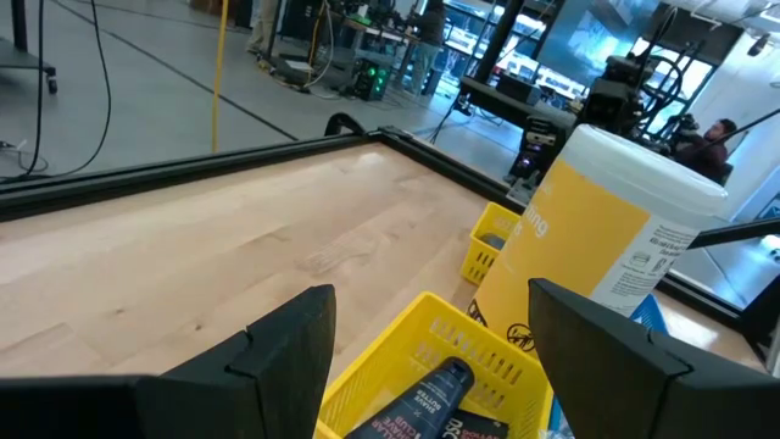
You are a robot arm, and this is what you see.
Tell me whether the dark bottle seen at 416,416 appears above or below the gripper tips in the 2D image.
In the 2D image, the dark bottle seen at 416,416 is below the gripper tips.
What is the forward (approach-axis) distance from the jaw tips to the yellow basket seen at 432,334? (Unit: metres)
Ignoring sideways offset, the yellow basket seen at 432,334 is ahead of the fingertips along the gripper's axis by 0.17 metres.
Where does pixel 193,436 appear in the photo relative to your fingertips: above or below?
Pixel 193,436 appears below the fingertips in the photo.
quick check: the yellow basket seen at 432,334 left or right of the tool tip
In this image, the yellow basket seen at 432,334 sits on the gripper's right.
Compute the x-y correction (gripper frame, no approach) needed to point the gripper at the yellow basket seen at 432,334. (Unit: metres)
The in-plane displacement from the gripper axis to the yellow basket seen at 432,334 amounts to 0.02 metres to the right and 0.13 metres down.
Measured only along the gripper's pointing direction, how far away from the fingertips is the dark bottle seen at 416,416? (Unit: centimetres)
In the gripper's forward direction, the gap from the tips to the dark bottle seen at 416,416 measures 10 centimetres.
